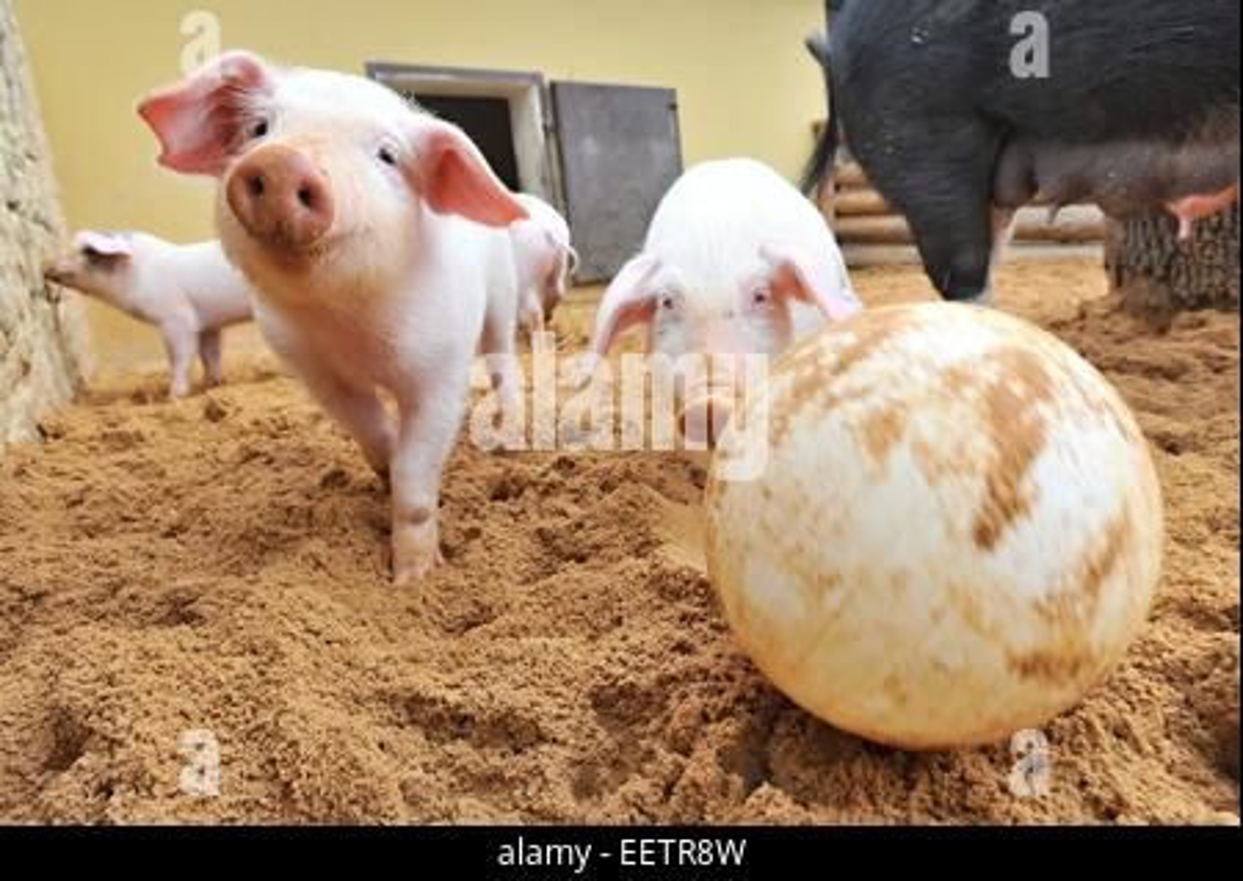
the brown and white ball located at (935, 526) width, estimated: 28.9cm
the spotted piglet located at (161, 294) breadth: 16.3cm
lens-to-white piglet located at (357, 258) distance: 112.0cm
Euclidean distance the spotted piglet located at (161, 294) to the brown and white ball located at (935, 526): 178.4cm
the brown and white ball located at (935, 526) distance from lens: 83.0cm
